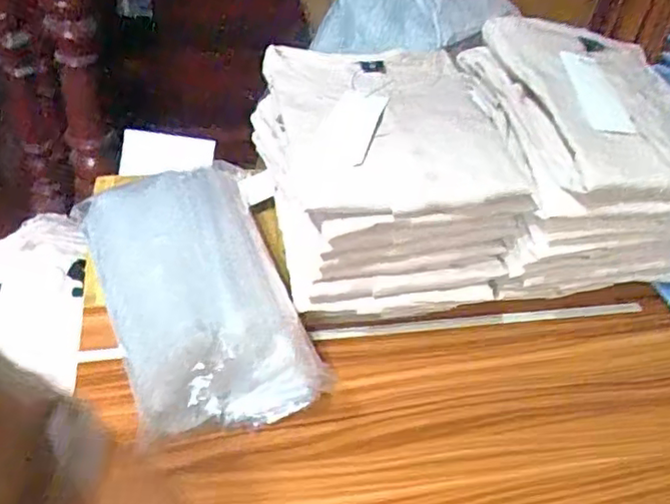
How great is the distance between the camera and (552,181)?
58.4cm

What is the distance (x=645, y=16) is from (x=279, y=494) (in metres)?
1.651

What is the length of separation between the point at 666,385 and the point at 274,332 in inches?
16.42

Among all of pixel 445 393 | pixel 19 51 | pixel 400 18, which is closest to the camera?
pixel 445 393

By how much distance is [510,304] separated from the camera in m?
0.708

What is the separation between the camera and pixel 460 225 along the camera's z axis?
0.597 meters

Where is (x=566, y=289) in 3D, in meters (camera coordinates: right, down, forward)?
(0.254, 0.041, 0.699)

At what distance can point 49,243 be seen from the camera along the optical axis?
1.083 meters

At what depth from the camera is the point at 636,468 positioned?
594 mm

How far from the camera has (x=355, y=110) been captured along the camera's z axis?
62.6 centimetres

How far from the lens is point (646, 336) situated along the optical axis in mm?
709

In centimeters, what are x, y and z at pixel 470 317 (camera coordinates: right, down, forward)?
(15.1, 7.2, 70.9)

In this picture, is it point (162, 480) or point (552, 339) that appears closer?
point (162, 480)

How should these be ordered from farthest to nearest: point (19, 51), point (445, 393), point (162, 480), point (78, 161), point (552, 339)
point (78, 161) → point (19, 51) → point (552, 339) → point (445, 393) → point (162, 480)

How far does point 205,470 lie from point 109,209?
28.8 cm

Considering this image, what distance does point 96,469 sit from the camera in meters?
0.369

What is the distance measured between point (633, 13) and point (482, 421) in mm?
1477

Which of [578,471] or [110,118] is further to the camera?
[110,118]

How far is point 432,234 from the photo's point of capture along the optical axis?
0.598 m

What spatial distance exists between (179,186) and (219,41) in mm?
1318

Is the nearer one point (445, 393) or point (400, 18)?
point (445, 393)

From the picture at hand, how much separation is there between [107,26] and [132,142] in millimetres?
651

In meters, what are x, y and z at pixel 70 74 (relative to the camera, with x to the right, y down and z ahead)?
(-0.662, -0.444, 1.592)
